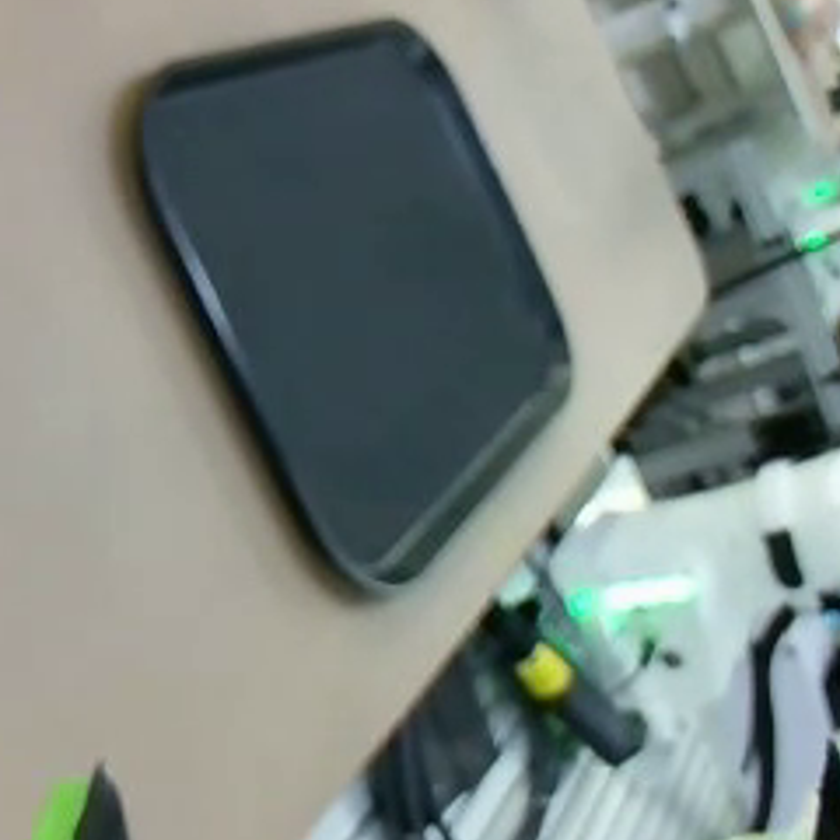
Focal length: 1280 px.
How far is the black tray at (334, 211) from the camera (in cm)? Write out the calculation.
True size ≈ 26.2 cm
Edge pixels: (255, 52), (473, 506)
Size in pixels = √((473 − 255)² + (506 − 52)²) = 504 px
Depth = focal length × true size / size in pixels = 1280 × 26.2 / 504 = 66.5 cm
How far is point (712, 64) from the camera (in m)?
2.576
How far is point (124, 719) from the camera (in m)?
0.430
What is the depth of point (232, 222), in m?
0.578
